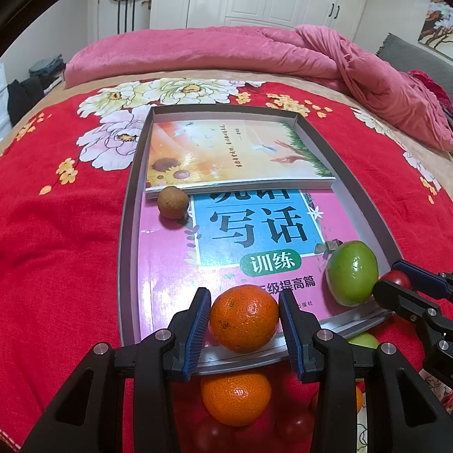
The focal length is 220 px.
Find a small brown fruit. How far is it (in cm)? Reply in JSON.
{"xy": [172, 200], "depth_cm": 15.9}
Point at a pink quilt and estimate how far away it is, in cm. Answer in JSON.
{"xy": [354, 69], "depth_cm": 43.2}
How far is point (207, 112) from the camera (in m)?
0.258
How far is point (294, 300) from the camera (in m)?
0.104
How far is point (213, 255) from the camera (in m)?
0.162
